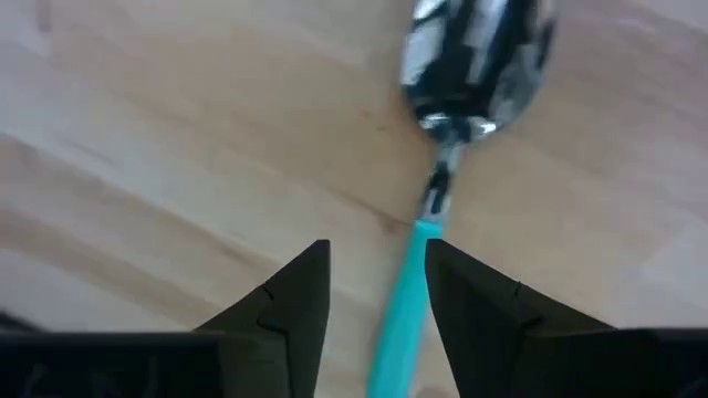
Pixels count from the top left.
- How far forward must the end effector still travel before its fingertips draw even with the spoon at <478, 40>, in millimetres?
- about 13 millimetres
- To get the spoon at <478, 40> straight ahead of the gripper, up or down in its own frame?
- up
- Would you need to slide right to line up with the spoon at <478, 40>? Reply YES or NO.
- YES
